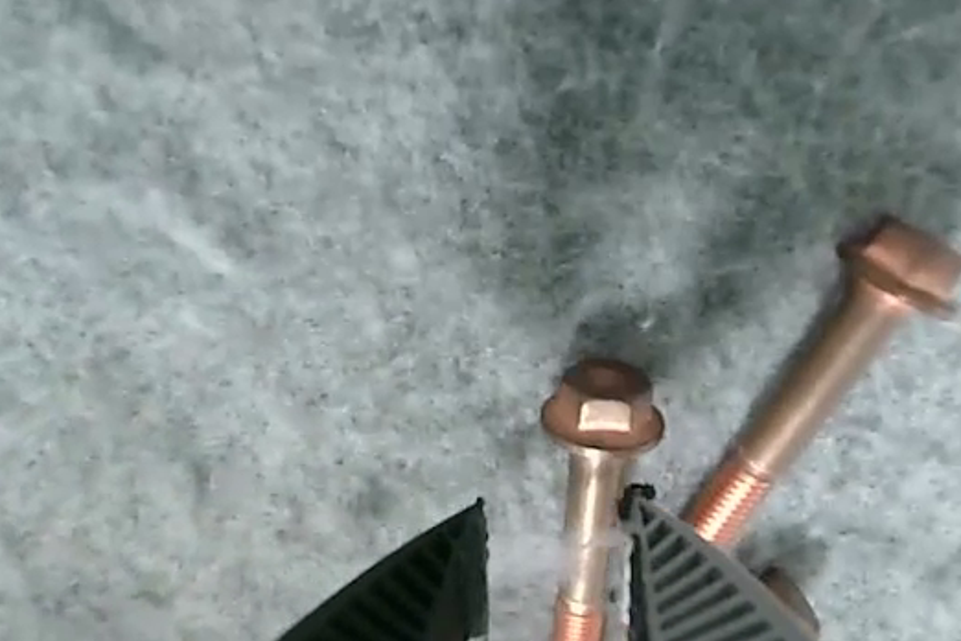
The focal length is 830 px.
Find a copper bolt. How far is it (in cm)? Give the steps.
Location: (899, 269)
Opposite edges: (716, 469), (933, 238)
Apparent size = √((933 - 716)² + (469 - 238)²) = 317 px
True size ≈ 5.3 cm
Depth = focal length · true size / apparent size = 830 · 5.3 / 317 = 13.9 cm
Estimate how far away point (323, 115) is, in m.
0.123
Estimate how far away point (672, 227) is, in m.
0.135
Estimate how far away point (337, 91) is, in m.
0.121
